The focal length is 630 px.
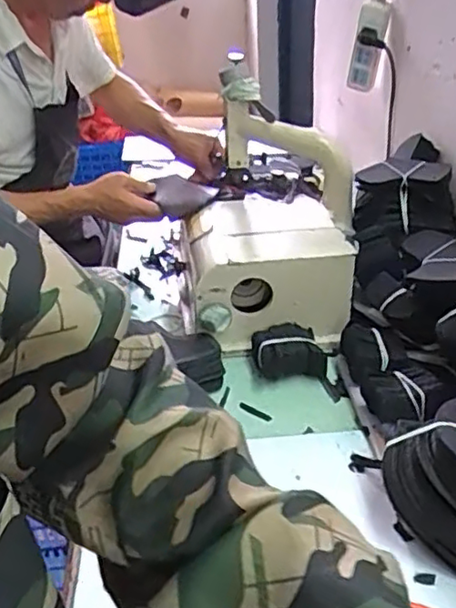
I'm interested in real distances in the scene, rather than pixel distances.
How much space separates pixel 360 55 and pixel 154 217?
0.534 meters

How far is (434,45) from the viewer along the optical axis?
971mm

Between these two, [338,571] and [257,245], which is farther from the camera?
[257,245]

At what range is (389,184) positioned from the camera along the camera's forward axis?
931 millimetres

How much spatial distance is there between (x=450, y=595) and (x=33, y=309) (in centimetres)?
48.2

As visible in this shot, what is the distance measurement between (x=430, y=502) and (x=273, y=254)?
0.407 meters

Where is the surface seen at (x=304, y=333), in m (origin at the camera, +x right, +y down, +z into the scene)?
(0.105, 0.041, 0.873)

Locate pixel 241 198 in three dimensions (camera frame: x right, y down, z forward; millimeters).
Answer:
(22, -172, 1032)

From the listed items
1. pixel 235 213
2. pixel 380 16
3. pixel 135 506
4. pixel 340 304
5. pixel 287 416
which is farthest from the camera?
pixel 380 16

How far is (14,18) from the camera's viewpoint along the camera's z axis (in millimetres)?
846

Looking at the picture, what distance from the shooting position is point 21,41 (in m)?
0.853

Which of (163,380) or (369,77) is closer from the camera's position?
(163,380)

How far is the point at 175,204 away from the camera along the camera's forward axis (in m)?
0.975

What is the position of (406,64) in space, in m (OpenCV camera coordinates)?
(0.308, -0.414, 1.088)

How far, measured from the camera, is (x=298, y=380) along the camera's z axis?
84.1cm

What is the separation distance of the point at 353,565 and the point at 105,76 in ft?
3.344

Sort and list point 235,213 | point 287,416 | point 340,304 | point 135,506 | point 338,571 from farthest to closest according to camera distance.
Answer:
point 235,213, point 340,304, point 287,416, point 135,506, point 338,571

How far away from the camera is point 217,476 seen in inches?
12.99

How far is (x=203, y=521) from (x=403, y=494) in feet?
1.104

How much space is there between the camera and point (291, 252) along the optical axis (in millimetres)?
875

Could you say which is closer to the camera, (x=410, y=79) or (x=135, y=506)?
(x=135, y=506)

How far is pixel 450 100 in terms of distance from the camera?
102.3cm

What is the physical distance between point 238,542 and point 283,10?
2.742 metres
